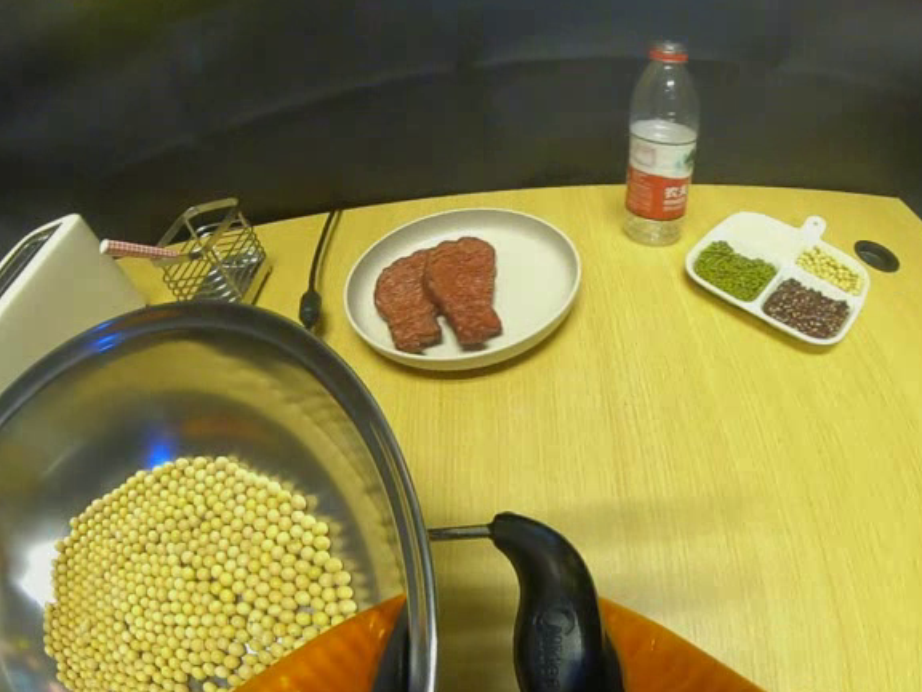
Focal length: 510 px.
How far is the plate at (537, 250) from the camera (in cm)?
45.9
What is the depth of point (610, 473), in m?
0.336
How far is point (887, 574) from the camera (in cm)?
24.0
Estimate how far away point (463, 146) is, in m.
0.525
